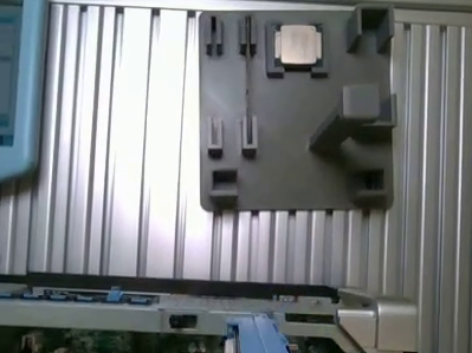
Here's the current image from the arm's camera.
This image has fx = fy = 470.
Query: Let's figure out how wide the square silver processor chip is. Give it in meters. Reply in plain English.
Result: It measures about 0.05 meters.
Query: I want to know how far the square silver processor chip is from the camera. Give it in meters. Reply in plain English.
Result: 0.49 meters or so.
